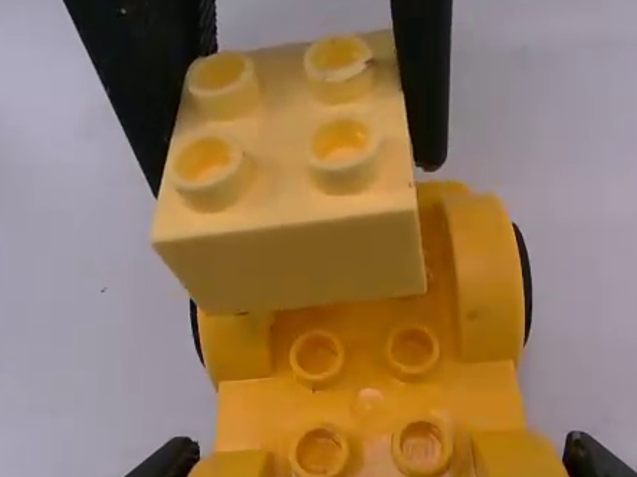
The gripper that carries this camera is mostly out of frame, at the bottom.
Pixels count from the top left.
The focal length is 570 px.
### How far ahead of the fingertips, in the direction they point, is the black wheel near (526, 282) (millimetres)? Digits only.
21

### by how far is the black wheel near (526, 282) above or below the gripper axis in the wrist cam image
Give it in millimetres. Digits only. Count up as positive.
+25

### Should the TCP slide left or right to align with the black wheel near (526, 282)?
right

